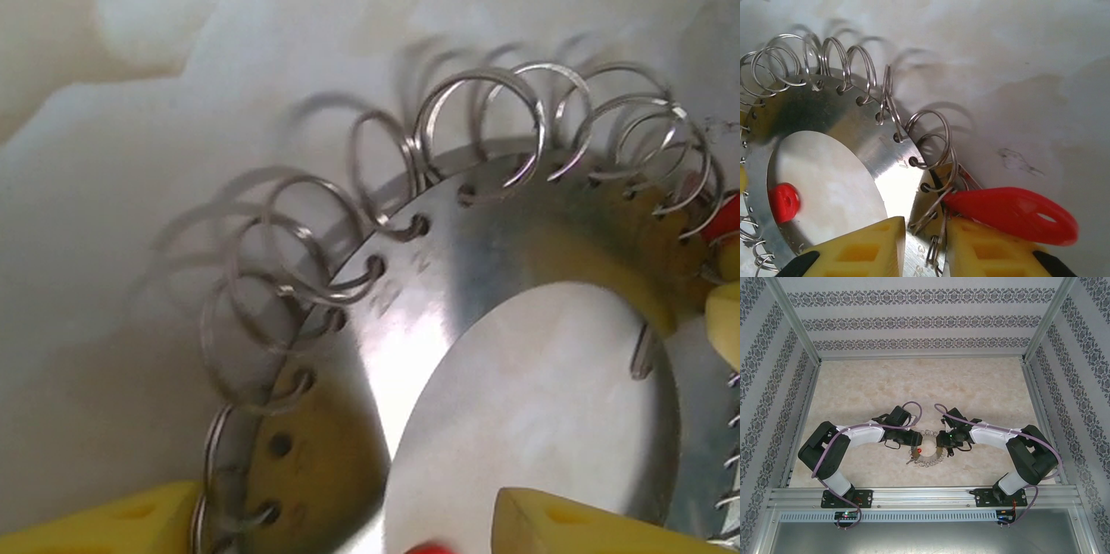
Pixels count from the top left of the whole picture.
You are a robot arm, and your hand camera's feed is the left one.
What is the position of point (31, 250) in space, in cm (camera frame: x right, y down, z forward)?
(-4.7, -0.4, 7.9)

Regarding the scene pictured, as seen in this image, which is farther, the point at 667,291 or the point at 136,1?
the point at 667,291

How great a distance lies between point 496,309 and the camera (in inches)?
4.80

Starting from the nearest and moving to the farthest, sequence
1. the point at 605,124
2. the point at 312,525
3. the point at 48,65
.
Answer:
1. the point at 48,65
2. the point at 312,525
3. the point at 605,124

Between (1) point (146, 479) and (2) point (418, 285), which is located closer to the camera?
(1) point (146, 479)

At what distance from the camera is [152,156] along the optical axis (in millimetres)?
86

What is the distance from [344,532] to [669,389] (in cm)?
10.0

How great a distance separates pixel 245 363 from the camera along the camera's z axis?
0.096 metres

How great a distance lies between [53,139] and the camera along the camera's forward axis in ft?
0.260

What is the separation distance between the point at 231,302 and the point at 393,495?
5.2 cm

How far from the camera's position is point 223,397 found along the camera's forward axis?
0.310 ft

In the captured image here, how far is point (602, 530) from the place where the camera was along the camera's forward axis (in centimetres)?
7.4

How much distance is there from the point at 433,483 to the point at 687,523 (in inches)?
3.63

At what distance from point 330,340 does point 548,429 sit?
63mm

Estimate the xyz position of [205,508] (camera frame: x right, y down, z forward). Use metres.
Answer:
(-0.026, 0.036, 0.088)

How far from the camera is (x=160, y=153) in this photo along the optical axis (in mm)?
86

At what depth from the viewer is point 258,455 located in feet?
0.307

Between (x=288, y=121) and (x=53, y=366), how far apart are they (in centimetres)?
5.2

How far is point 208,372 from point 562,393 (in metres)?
0.083

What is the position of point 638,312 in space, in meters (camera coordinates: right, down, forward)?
(0.066, 0.009, 0.144)

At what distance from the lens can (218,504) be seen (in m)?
0.093

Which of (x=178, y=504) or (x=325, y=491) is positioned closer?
(x=178, y=504)

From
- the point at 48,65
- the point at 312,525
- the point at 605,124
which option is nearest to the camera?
the point at 48,65
